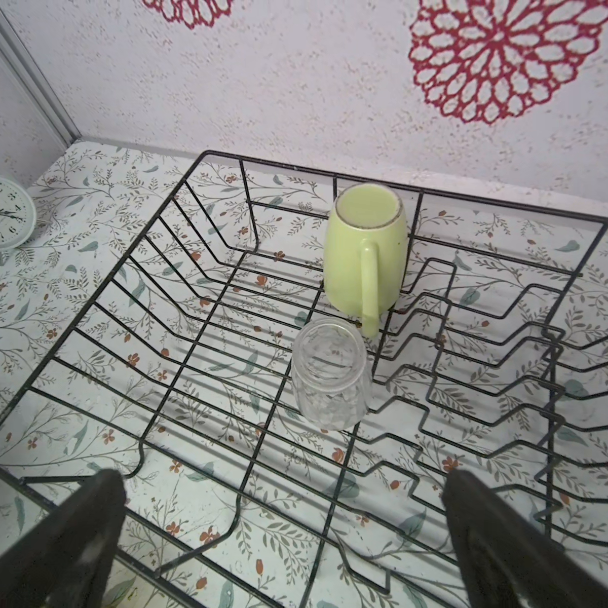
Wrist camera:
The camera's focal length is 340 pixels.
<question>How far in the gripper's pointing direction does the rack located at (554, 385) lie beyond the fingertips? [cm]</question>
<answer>Something like 19.0 cm.</answer>
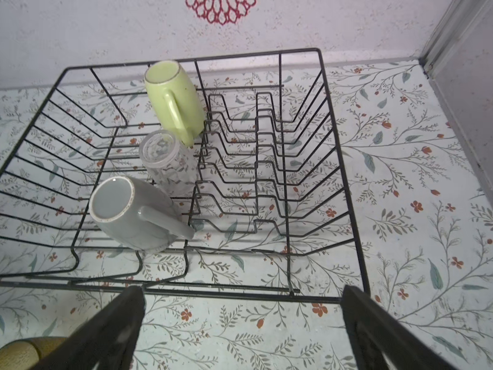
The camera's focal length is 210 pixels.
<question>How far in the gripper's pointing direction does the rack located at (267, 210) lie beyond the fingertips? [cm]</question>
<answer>Something like 22.3 cm.</answer>
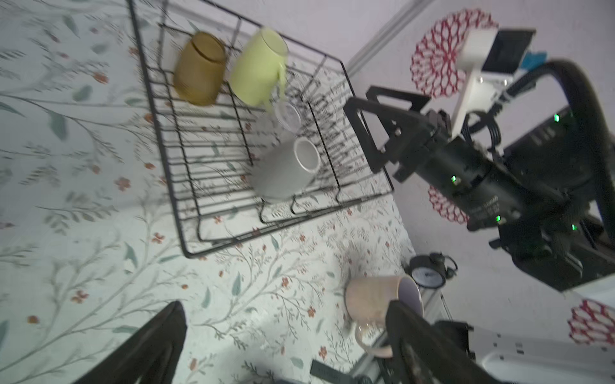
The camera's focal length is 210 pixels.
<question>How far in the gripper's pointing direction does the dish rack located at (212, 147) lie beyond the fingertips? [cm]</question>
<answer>Something like 28.8 cm.</answer>
